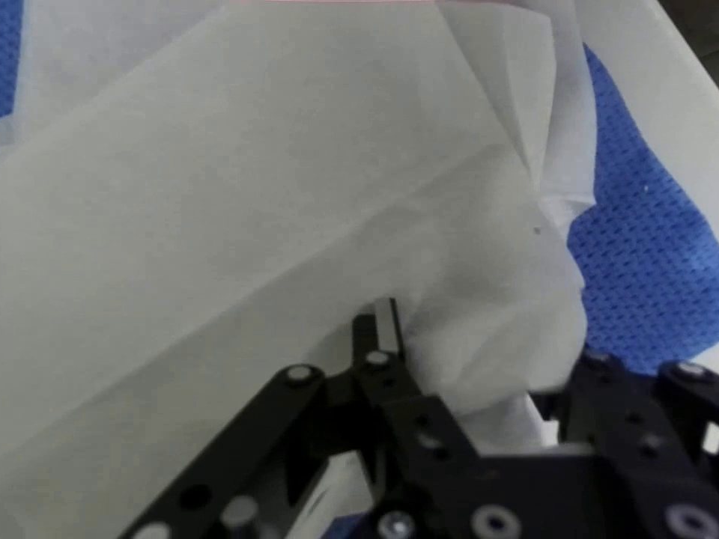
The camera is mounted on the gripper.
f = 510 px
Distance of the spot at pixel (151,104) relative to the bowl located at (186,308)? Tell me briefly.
I can't answer that: there isn't a bowl in the photo.
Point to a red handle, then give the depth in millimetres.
The camera can't see the red handle from here.
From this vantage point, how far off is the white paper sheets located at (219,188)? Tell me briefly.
Roughly 159 mm from the viewpoint.
